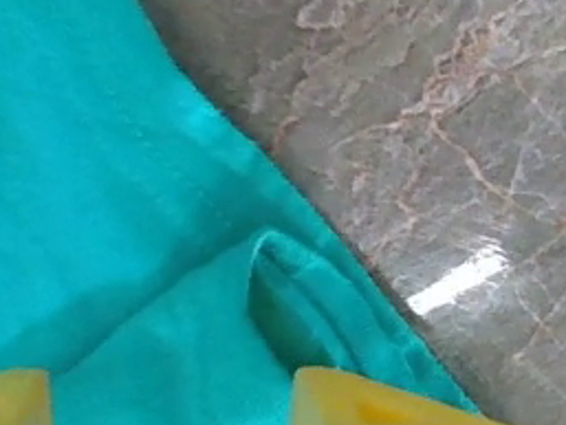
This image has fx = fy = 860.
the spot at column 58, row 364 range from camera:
16cm.
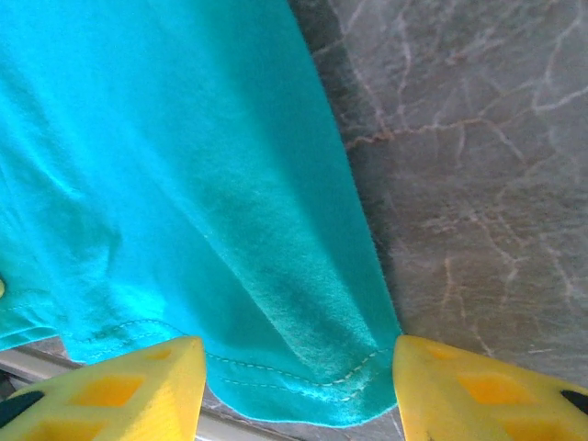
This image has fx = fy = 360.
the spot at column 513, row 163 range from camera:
6cm.
